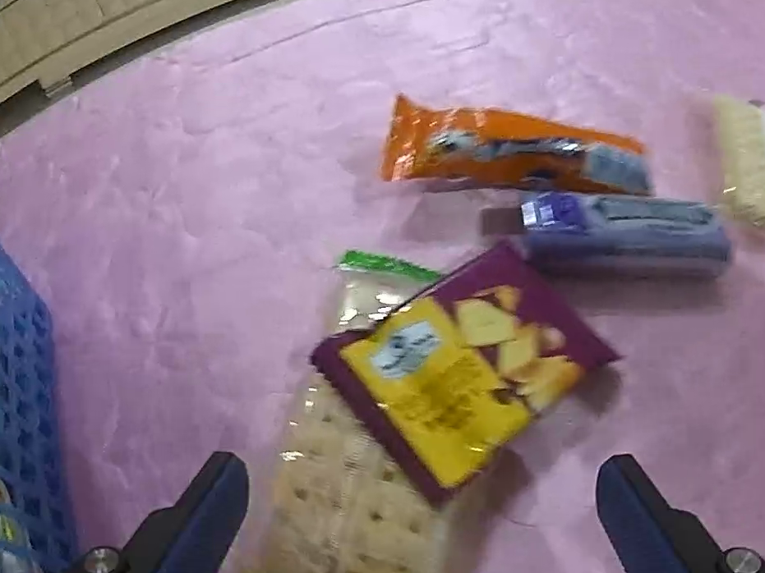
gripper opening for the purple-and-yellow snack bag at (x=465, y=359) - 5 centimeters
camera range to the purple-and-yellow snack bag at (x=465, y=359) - 14 centimeters
